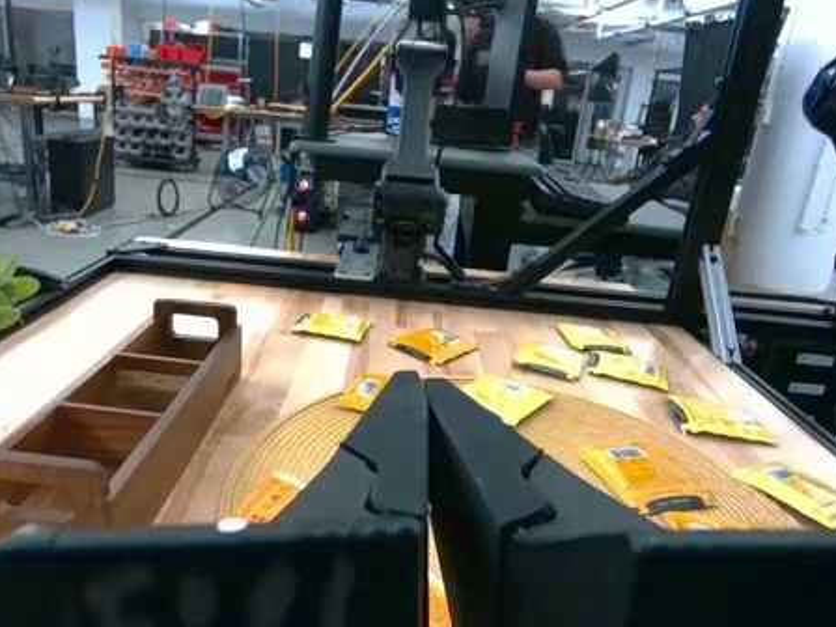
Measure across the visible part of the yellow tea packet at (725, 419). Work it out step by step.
Physical span: about 8.2 cm
Edge pixels: (672, 412), (764, 425)
Span in the image = sqrt((764 - 672)^2 + (425 - 412)^2) = 93 px
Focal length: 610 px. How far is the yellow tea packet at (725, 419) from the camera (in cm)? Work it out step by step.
Distance = focal length * physical span / span in the image = 610 * 8.2 / 93 = 53.8 cm
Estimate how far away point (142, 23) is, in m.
4.447
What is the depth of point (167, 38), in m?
4.330
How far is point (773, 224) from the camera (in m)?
3.218
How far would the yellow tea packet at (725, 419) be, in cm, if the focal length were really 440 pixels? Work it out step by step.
Distance = focal length * physical span / span in the image = 440 * 8.2 / 93 = 38.8 cm
